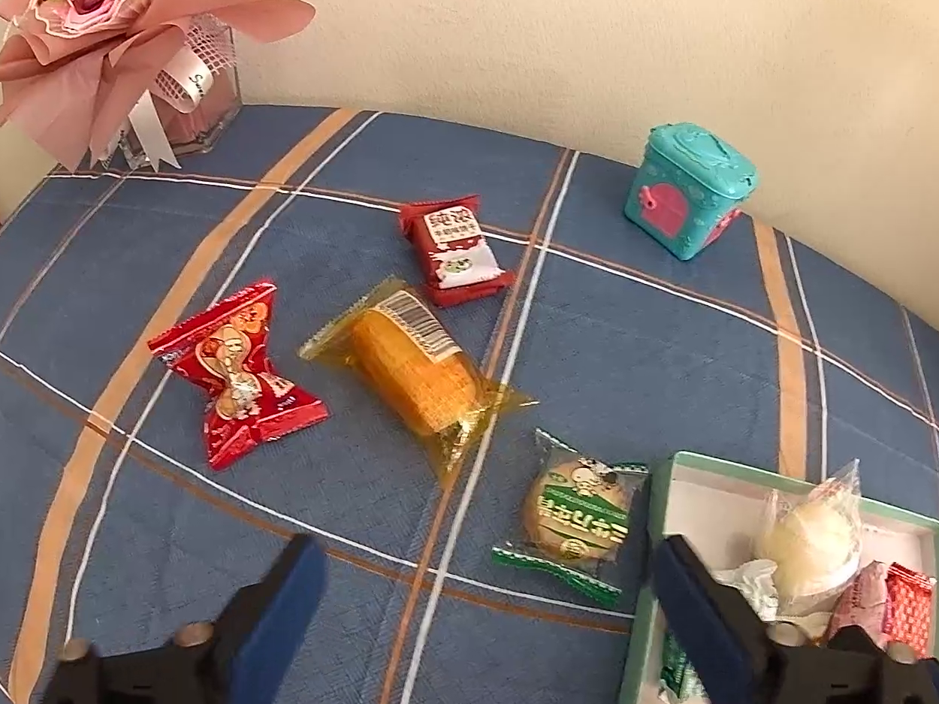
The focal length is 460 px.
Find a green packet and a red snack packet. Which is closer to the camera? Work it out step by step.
Green packet: pixel (577, 504), depth ≈ 21.7 cm
Red snack packet: pixel (218, 348), depth ≈ 19.4 cm
Comparison: 19.4 < 21.7
Answer: red snack packet
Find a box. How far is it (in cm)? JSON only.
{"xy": [689, 185], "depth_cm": 27.8}
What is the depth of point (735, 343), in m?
0.297
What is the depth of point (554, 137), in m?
0.411
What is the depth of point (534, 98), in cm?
38.0
